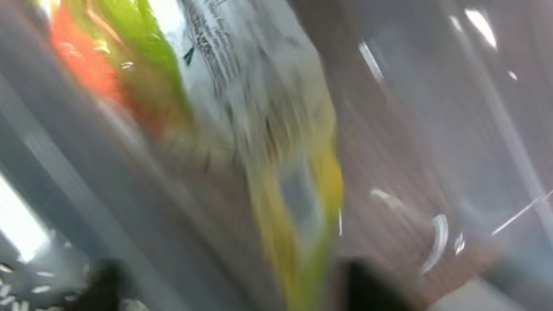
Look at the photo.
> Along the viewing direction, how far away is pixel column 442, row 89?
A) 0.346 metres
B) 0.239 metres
B) 0.239 metres
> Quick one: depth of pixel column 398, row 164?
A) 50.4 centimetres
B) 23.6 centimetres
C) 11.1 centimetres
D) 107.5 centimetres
B) 23.6 centimetres
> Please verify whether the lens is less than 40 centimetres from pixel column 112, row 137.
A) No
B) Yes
B) Yes
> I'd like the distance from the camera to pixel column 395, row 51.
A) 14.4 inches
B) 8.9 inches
B) 8.9 inches
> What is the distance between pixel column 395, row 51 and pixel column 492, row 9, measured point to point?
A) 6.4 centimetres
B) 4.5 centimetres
A) 6.4 centimetres
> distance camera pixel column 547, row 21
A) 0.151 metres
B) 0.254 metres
B) 0.254 metres
